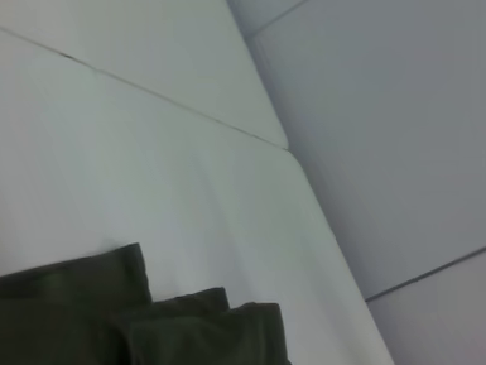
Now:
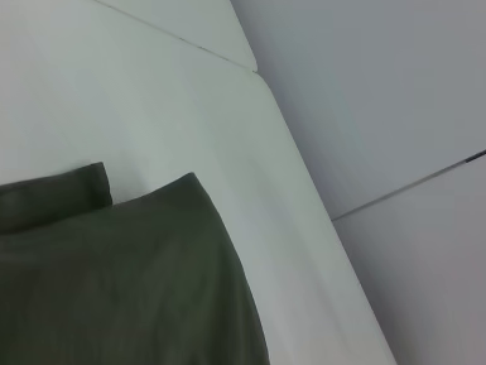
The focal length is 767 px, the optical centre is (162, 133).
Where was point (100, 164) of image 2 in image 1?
[136, 245]
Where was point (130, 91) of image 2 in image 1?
[166, 172]
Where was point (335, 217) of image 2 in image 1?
[368, 298]
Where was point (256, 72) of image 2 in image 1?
[288, 150]
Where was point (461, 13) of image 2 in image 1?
out of view
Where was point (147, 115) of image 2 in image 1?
[181, 196]
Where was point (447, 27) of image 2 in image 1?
[476, 109]
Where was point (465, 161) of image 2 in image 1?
out of view
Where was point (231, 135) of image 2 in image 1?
[263, 215]
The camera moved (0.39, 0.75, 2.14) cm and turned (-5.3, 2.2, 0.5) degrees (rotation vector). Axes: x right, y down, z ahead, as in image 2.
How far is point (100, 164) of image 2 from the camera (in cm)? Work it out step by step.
Match in image 1: (136, 245)
Lens distortion: small
Corrected for the turn = (136, 245) rotated by (5.3, -2.2, -0.5) degrees = (107, 174)
Parallax in y = 174 − 164 = 10 px
Pixels from centre = 174 − 133 = 41 px
Depth = (focal length × move down − pixels from centre × move ahead) / parallax = (767 × 0.75 − 41 × 2.14) / 10 = (575.25 − 87.74) / 10 = 487.51 / 10 = 48.8 cm
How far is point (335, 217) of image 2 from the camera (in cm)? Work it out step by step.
Match in image 1: (368, 298)
Lens distortion: small
Corrected for the turn = (368, 298) rotated by (5.3, -2.2, -0.5) degrees = (335, 222)
Parallax in y = 222 − 217 = 5 px, too small to triangulate
Estimated depth ≈ 90.6 cm
